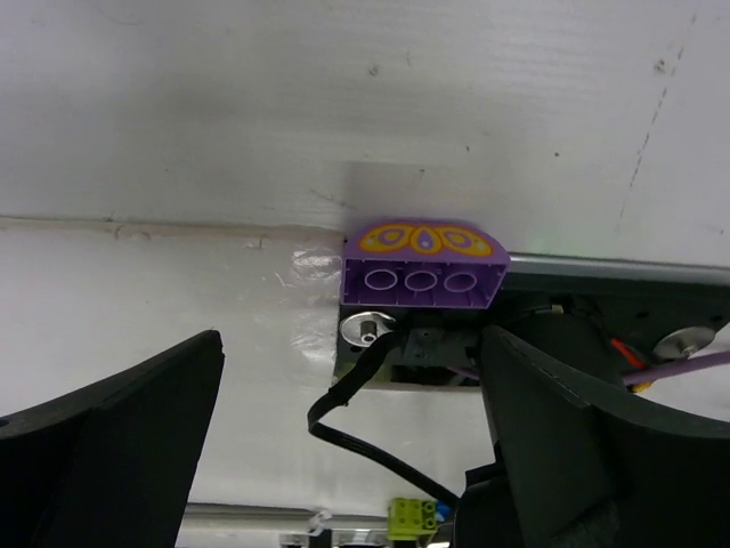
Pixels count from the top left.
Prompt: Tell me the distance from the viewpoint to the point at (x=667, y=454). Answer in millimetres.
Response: 56mm from the camera.

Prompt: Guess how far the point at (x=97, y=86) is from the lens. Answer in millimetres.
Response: Depth: 139mm.

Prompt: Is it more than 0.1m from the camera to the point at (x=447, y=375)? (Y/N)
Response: Y.

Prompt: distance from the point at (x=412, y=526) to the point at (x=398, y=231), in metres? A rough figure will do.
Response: That's roughly 0.43m.

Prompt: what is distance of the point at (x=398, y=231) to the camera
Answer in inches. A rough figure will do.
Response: It's about 7in away.

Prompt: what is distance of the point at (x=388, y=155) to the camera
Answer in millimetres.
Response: The point at (x=388, y=155) sits about 161mm away.

